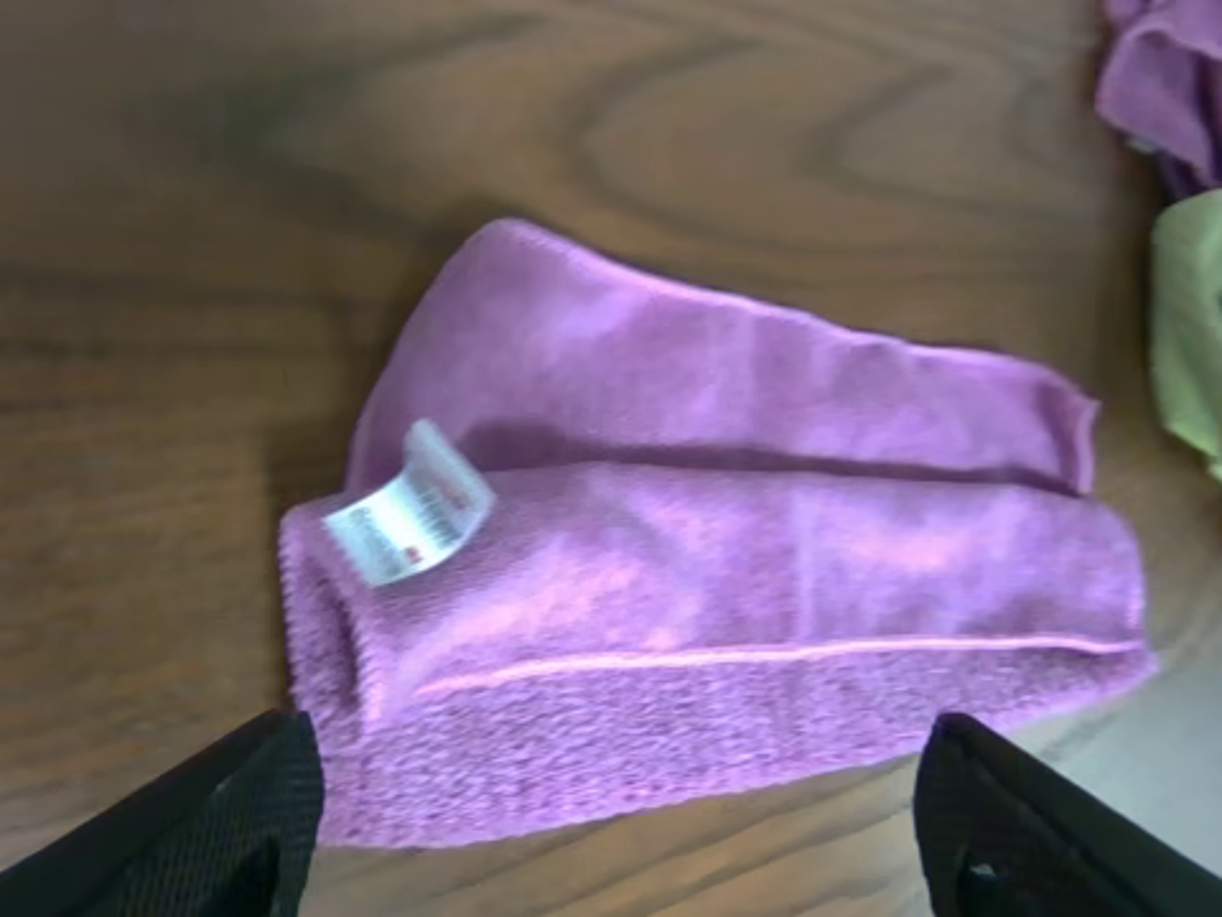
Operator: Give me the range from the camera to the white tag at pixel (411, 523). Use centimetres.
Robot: 17.2 centimetres.
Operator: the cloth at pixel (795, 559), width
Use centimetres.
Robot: 14.8 centimetres.
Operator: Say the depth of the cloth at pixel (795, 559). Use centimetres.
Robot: 24.7 centimetres.
